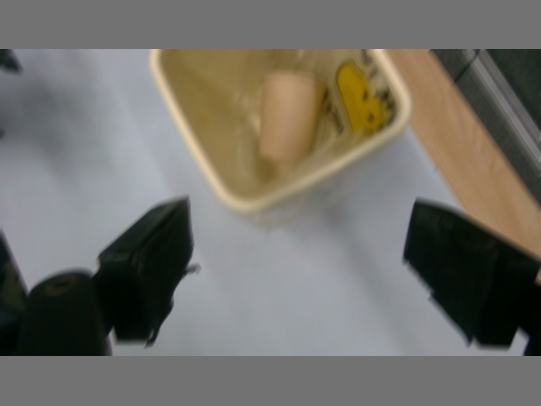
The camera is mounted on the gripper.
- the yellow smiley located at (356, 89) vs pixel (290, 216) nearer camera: yellow smiley located at (356, 89)
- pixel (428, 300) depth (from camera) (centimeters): 32.6
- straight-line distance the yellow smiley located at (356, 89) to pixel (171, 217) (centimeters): 22.3
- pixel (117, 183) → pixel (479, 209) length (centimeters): 45.5
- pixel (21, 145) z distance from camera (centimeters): 35.4
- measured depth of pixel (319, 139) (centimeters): 33.4
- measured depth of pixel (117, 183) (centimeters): 34.7
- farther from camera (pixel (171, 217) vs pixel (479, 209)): pixel (479, 209)
